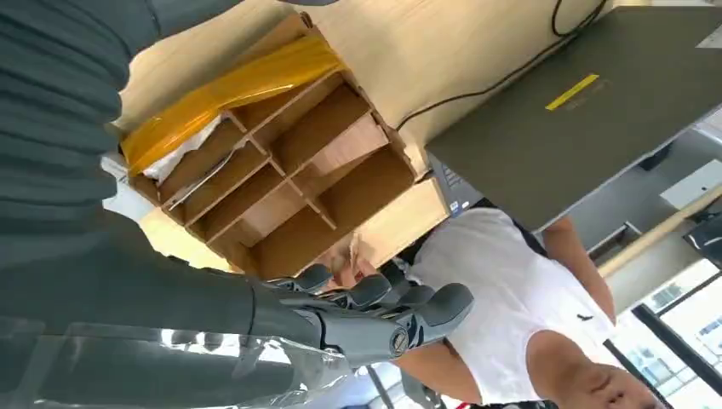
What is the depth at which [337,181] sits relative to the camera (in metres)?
0.413

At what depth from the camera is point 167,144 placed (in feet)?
0.991

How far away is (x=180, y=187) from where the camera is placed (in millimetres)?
318

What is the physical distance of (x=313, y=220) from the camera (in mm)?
401

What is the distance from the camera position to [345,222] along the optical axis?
0.383 m
